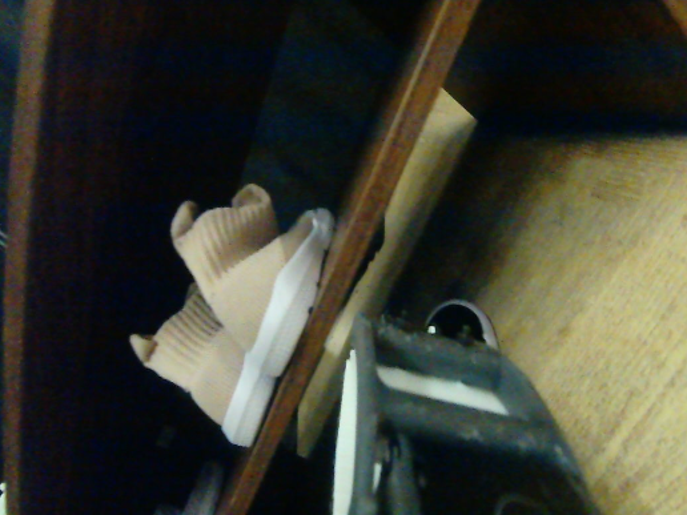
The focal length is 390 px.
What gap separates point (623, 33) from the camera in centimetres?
14.2

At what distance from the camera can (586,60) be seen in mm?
175

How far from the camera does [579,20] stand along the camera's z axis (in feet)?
0.502

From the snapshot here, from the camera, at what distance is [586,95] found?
8.02 inches

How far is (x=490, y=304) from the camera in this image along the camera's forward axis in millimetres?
252

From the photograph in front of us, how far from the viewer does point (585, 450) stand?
15.6cm
